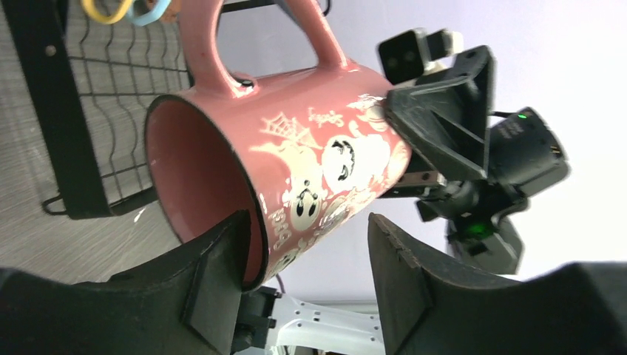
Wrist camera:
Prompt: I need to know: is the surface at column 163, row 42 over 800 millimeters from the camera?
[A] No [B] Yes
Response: [A]

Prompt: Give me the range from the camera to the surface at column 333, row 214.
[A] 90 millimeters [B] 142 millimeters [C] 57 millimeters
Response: [B]

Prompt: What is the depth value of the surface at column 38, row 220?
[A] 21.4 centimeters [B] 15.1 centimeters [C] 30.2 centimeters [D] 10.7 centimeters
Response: [C]

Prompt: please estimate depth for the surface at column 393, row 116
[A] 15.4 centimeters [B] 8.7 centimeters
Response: [A]

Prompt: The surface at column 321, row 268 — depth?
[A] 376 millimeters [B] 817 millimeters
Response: [B]

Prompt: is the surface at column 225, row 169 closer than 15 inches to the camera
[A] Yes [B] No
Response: [A]

